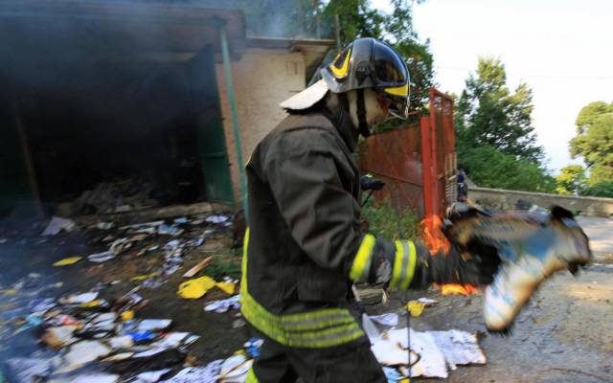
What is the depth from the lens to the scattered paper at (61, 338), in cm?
277.7
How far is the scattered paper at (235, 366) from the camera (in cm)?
243.2
